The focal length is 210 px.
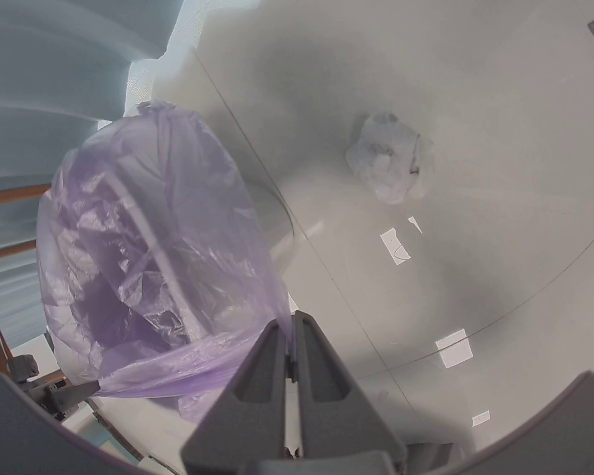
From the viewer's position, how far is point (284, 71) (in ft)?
0.829

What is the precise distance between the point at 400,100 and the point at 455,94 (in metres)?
0.080

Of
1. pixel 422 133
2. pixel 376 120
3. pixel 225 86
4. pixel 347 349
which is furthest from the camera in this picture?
pixel 347 349

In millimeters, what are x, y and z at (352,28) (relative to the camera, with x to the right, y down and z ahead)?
(80, -288, 207)

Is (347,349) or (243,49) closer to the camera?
(243,49)

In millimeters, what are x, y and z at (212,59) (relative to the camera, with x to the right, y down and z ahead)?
(-148, -302, 274)

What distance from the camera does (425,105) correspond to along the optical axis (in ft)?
0.715

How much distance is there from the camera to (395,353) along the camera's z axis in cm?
32.4

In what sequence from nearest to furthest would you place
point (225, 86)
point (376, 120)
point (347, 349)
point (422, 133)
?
point (376, 120)
point (422, 133)
point (225, 86)
point (347, 349)

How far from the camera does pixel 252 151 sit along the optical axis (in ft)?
0.988

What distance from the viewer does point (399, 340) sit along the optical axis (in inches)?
12.47

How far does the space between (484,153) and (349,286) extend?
0.269m

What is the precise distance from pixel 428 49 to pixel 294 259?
36.2 cm

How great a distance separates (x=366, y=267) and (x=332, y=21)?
1.198 ft

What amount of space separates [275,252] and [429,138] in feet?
0.900

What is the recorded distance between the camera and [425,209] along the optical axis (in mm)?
258

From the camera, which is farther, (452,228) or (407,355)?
(407,355)

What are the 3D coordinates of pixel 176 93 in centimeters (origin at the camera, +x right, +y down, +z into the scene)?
(-23.0, -26.5, 31.1)

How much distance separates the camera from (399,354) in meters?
0.323

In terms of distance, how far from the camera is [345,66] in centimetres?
22.9

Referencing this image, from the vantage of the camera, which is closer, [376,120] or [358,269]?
[376,120]

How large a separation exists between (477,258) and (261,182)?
1.115ft

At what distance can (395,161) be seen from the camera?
0.202 meters
